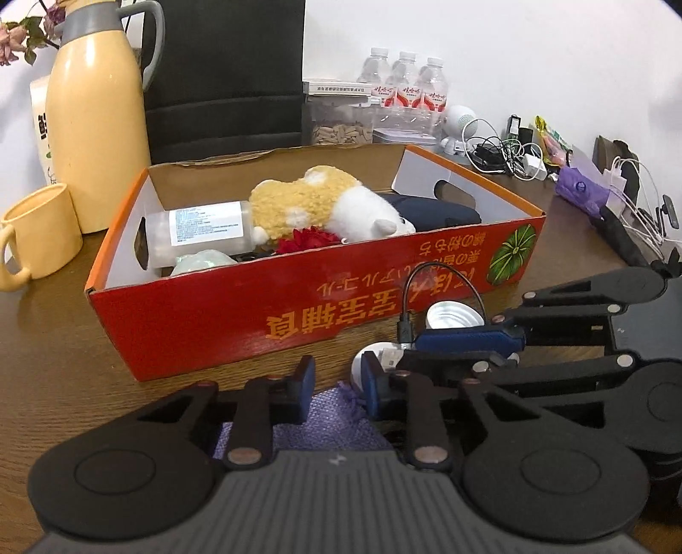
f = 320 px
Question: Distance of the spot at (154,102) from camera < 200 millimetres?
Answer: No.

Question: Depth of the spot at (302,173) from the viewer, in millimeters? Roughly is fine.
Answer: 355 millimetres.

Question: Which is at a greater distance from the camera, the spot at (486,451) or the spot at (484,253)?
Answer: The spot at (484,253).

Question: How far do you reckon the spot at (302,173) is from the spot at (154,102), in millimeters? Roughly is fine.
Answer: 278 millimetres.

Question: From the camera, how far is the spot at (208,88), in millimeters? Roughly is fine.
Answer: 381 millimetres.

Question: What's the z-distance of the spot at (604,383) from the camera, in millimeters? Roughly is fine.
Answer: 81 millimetres.

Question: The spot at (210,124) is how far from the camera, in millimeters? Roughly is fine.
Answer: 412 millimetres.

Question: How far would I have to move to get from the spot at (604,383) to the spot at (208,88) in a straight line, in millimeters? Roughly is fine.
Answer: 531 millimetres.

